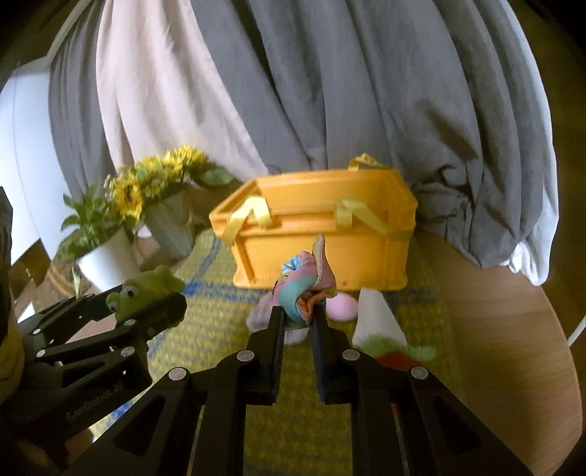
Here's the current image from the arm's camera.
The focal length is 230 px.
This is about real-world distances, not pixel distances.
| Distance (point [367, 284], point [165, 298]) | 28.4 cm |
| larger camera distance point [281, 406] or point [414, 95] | Point [414, 95] |
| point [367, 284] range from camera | 33.1 cm |
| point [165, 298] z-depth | 11.9 cm |
